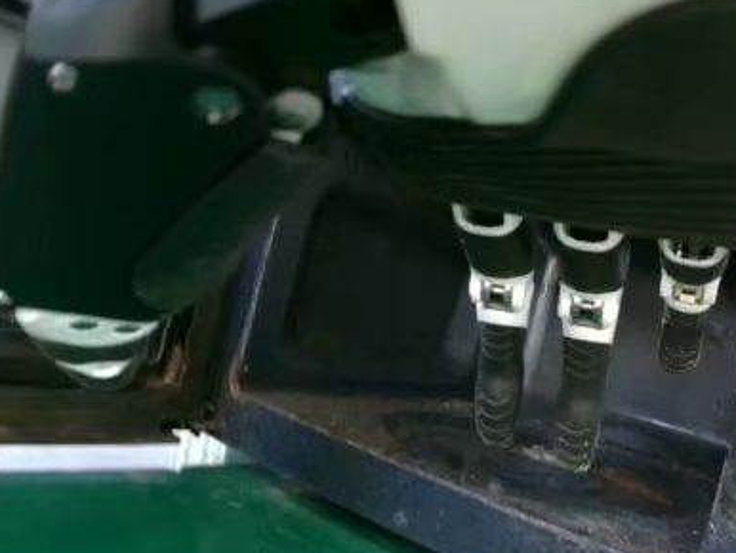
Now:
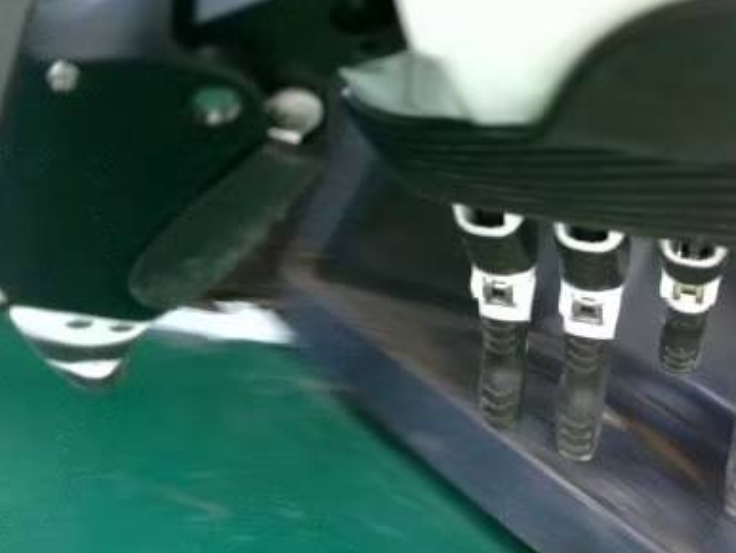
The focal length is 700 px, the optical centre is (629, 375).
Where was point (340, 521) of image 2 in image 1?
out of view
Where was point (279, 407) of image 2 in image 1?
[249, 515]
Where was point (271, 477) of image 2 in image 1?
out of view
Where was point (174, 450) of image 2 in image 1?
out of view
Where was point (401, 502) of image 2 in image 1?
out of view
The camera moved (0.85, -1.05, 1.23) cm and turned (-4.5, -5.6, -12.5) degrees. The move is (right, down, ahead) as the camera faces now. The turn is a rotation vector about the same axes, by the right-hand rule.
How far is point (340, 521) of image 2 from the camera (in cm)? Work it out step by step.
Match in image 1: out of view, so can't triangulate
Estimated depth ≈ 26.5 cm
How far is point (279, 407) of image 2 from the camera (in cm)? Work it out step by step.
Match in image 1: (249, 515)
Lens distortion: too large to triangulate
Estimated depth ≈ 32.6 cm
